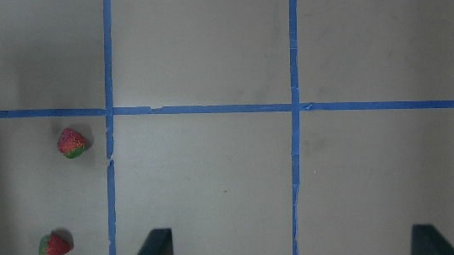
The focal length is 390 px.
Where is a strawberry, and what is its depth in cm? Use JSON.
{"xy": [71, 143], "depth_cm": 48.7}
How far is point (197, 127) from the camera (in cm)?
51.2
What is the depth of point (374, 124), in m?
0.51
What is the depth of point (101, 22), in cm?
51.1
